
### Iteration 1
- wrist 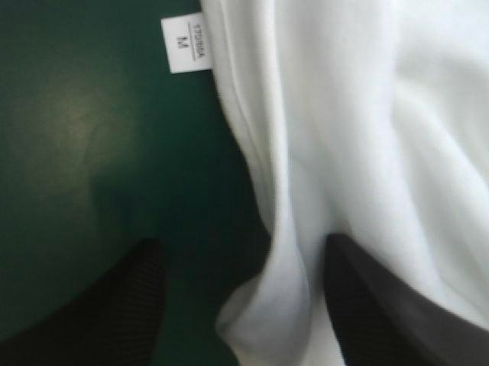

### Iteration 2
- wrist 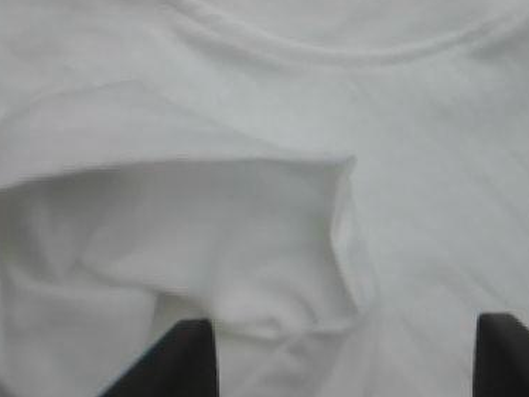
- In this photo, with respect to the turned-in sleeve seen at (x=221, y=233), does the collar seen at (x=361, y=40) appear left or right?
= right
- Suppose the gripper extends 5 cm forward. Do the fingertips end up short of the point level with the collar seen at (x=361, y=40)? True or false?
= True
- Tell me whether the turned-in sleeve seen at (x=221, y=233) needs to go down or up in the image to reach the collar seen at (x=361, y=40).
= up
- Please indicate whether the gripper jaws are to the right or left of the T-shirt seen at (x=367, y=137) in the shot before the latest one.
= left
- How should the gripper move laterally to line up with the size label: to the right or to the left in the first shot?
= left
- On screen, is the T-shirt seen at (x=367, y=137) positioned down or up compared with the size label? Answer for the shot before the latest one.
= down
